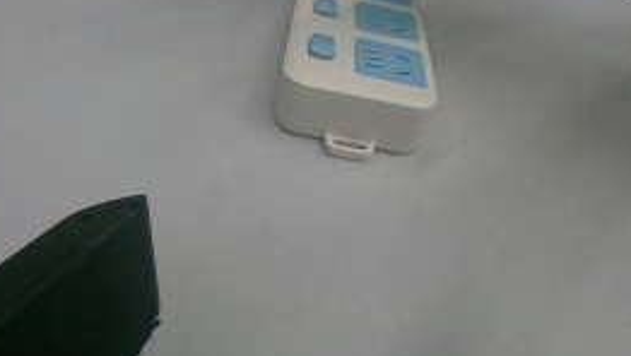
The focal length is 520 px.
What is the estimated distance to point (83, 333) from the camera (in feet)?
0.240

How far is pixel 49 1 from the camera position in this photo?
28.5 centimetres

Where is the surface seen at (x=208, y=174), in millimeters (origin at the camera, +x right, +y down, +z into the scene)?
(-42, -1, 215)

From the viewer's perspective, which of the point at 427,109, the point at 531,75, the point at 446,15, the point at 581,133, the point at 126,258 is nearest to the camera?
the point at 126,258

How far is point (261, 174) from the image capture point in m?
0.220

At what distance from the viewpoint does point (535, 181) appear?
0.822 feet

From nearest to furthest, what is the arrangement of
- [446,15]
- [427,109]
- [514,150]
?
1. [427,109]
2. [514,150]
3. [446,15]

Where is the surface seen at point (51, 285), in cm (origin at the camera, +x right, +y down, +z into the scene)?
(-3.2, 1.3, 6.7)

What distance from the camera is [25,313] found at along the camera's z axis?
6.2cm

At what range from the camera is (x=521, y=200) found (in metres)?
0.238

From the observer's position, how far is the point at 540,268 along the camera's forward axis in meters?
0.209

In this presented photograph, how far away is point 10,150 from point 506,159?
8.59 inches

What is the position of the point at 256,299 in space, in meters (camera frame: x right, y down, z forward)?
(-0.019, 0.041, 0.177)

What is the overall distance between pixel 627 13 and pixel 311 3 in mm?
335

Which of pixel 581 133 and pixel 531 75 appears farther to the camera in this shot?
pixel 531 75

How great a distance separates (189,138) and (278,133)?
39 millimetres

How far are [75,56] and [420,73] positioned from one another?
16.2 centimetres

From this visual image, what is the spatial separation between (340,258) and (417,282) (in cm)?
3.0

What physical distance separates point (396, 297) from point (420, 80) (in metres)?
0.105

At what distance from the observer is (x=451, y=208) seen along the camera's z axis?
0.739ft

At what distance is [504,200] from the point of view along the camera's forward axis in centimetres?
23.5

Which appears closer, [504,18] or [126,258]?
[126,258]

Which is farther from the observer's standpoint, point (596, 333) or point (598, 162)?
point (598, 162)
